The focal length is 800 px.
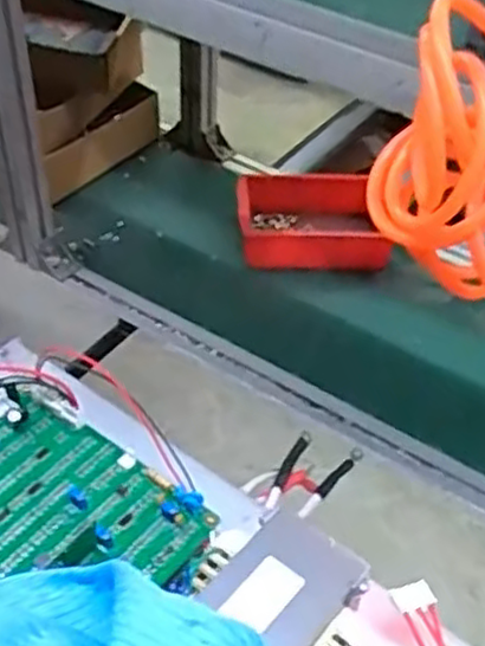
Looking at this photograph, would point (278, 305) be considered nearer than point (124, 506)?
No

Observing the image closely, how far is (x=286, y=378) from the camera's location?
886 mm

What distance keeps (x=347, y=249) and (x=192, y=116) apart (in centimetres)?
32.2

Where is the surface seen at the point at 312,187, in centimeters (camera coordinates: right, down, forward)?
(9.0, -17.2, 104.6)

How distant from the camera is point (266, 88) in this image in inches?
48.67

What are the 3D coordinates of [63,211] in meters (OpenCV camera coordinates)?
(-0.234, -0.145, 1.064)

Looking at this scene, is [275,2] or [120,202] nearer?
[275,2]

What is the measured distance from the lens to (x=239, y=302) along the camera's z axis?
37.94 inches

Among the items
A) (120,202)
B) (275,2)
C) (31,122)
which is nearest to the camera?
(275,2)

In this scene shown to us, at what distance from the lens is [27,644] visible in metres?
0.26

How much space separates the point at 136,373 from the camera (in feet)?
2.88

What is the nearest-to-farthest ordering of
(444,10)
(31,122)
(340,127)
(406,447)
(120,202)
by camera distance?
(444,10)
(406,447)
(31,122)
(120,202)
(340,127)

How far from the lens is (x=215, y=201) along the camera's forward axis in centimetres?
104.7

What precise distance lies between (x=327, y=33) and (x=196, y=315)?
0.41 metres

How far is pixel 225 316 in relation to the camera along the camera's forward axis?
0.96 meters

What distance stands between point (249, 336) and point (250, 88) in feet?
1.55

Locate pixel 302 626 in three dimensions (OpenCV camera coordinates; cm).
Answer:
(2.6, 13.4, 34.6)

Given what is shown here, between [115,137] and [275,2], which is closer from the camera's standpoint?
[275,2]

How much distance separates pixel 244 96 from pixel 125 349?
0.51 metres

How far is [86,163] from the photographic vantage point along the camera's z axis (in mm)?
1098

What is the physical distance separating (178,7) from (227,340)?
36.7 centimetres

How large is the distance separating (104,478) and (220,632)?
0.685ft

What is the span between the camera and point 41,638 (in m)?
0.26
